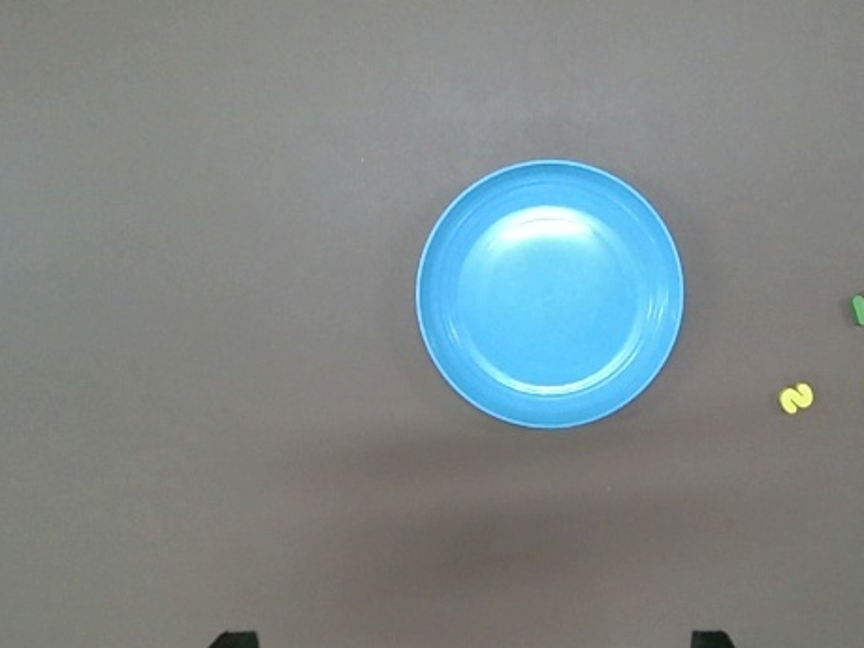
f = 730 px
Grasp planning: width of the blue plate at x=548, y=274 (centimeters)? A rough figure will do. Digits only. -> 20
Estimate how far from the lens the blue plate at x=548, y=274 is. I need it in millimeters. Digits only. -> 554
